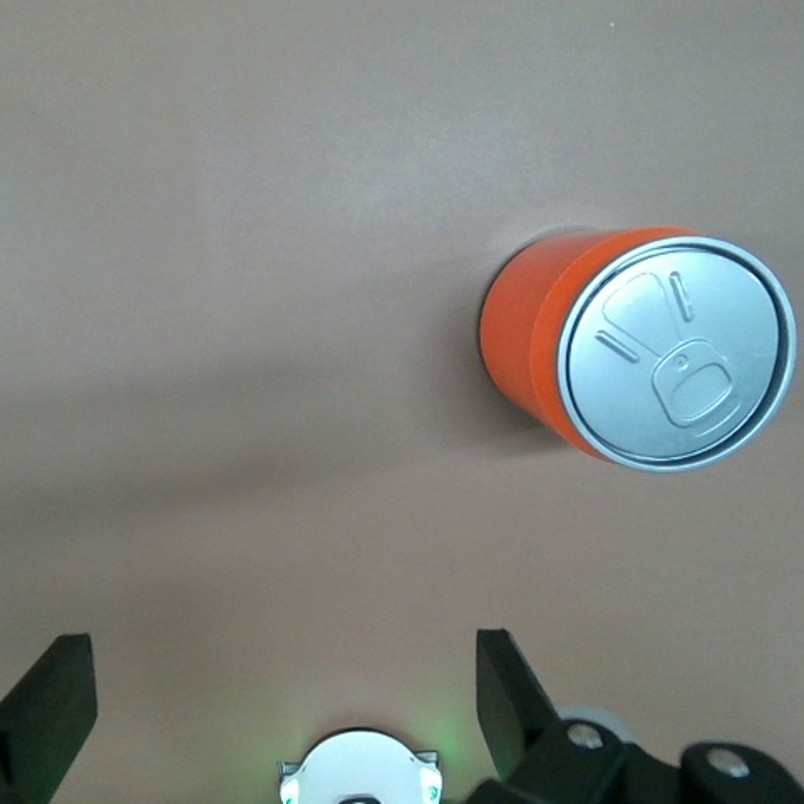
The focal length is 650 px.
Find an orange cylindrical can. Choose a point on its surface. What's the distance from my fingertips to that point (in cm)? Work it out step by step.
Where the fingertips would meet: at (286, 640), depth ≈ 16.4 cm
Orange cylindrical can: at (647, 342), depth ≈ 43.5 cm
Ahead = object depth − fingertip depth = 43.5 − 16.4 = 27.1 cm
Right of the fingertips ≈ 22.6 cm
Down from the fingertips ≈ -10.2 cm
Total distance = √(ahead² + right² + down²) = √(27.1² + 22.6² + (-10.2)²) = 36.7 cm
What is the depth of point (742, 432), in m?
0.452
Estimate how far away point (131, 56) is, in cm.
59.0
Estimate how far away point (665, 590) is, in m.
0.703
